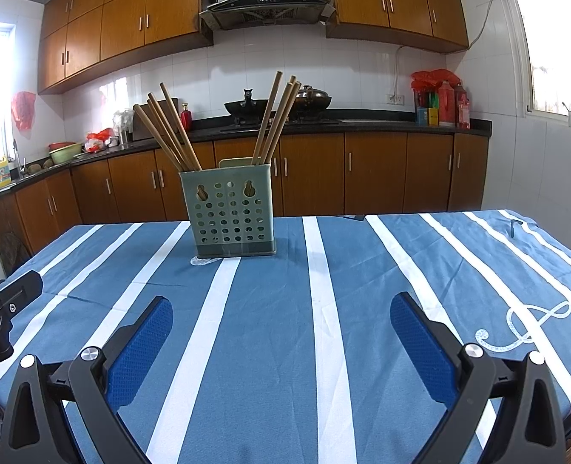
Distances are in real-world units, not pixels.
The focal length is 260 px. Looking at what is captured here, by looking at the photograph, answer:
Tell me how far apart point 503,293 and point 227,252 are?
0.426 metres

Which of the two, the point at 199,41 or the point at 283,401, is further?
the point at 199,41

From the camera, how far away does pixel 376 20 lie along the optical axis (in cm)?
127.4

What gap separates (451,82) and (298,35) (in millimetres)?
1257

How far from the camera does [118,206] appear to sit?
1.540 meters

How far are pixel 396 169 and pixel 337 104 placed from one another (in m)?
0.753

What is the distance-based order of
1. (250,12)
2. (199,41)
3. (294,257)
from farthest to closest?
(199,41) > (250,12) > (294,257)

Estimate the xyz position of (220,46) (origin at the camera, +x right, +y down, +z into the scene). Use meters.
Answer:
(-0.509, -1.433, 1.628)

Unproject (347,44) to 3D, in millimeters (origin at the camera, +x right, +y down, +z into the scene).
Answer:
(500, -1476, 1655)

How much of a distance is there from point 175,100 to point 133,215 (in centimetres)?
96.3

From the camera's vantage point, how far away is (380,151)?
147.1 cm

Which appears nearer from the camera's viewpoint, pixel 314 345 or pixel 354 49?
pixel 314 345

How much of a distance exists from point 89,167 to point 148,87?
0.843m

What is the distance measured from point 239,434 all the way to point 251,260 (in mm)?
271

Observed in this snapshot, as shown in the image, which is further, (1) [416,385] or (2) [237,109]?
(2) [237,109]

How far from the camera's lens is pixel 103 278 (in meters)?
0.351

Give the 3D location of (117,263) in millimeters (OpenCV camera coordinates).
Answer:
(-297, 59, 395)

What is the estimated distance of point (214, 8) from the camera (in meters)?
1.160

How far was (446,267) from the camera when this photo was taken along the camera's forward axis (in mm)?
343

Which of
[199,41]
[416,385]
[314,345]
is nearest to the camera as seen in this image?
[416,385]

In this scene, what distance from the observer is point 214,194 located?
0.366 meters

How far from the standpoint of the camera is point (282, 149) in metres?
1.452

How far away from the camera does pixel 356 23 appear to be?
4.254ft
